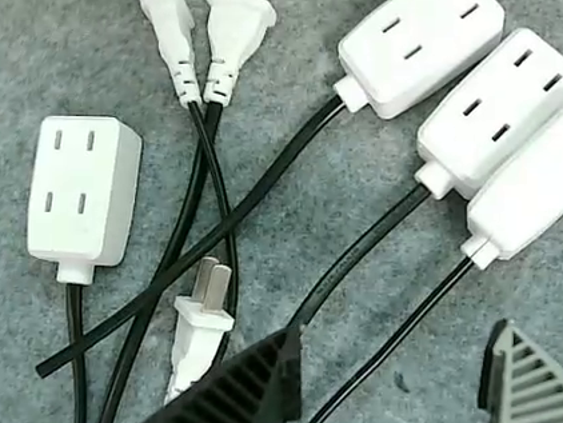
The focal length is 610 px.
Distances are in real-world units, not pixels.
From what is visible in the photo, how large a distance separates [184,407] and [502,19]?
152 mm

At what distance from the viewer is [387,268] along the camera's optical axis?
0.627 feet

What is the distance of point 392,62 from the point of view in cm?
19.0

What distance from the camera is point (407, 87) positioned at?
19.0 centimetres

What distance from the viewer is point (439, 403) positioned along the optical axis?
0.585 ft

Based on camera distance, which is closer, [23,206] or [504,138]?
[504,138]

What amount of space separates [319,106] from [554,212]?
0.085 m

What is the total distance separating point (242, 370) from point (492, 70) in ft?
0.402

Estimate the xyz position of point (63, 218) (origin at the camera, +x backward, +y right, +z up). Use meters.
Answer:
(-0.197, -0.069, -0.002)

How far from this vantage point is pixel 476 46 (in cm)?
18.9

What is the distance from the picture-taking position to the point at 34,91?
0.230 m

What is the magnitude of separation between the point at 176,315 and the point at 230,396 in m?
0.096

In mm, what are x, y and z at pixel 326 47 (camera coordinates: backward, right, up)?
(-214, 16, 57)

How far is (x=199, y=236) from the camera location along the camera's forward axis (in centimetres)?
20.5

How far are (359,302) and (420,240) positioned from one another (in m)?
0.028

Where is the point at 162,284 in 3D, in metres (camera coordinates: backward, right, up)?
(-0.194, -0.038, -0.023)

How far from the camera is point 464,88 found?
0.601ft

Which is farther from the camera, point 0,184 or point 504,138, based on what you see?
point 0,184

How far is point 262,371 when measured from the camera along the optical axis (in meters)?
0.115

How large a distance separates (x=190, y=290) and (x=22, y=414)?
0.220 ft
